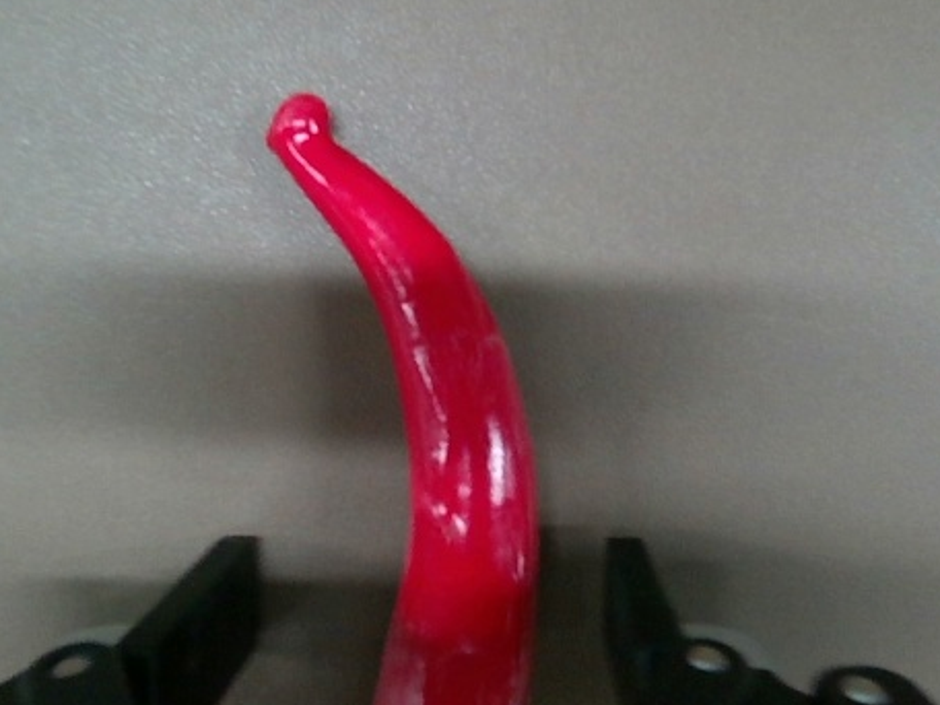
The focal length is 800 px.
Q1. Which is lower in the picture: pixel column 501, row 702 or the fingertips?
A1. Pixel column 501, row 702.

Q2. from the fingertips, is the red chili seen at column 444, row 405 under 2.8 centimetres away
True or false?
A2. False.

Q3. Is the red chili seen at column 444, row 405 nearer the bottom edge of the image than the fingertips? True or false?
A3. False.

